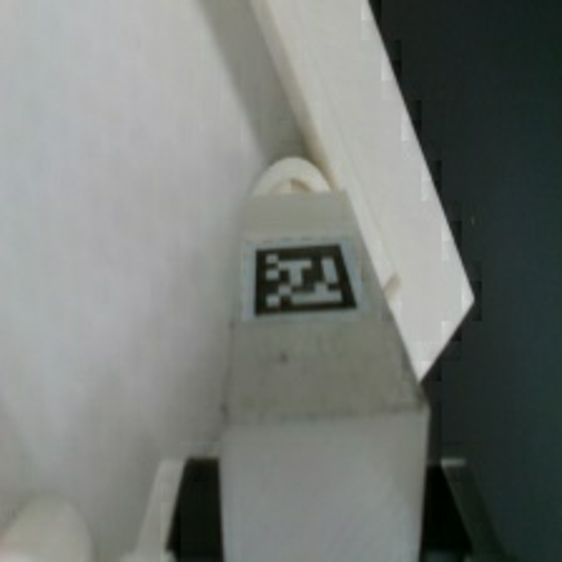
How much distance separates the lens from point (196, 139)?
149 mm

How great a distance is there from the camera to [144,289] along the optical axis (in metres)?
0.15

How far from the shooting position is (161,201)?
0.15 meters

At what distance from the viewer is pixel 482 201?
16.9cm

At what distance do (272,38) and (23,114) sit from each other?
0.293 ft

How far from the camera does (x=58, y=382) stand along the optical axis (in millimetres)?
148

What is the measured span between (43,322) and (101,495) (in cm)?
4.2

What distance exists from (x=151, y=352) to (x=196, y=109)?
0.06 m

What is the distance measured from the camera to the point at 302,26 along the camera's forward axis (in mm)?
126

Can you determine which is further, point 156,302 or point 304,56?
point 156,302

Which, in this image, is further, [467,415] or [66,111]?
[467,415]

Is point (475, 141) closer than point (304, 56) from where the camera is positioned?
No

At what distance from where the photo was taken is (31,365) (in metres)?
0.15

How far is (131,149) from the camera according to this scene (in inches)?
5.74

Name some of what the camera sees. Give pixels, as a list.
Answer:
- round corner socket (297, 181)
- leg (307, 352)

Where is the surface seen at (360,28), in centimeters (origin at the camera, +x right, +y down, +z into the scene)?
(2.4, -4.5, 12.9)

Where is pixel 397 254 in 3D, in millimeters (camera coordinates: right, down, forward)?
(38, -4, 135)

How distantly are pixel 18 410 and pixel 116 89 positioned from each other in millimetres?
76
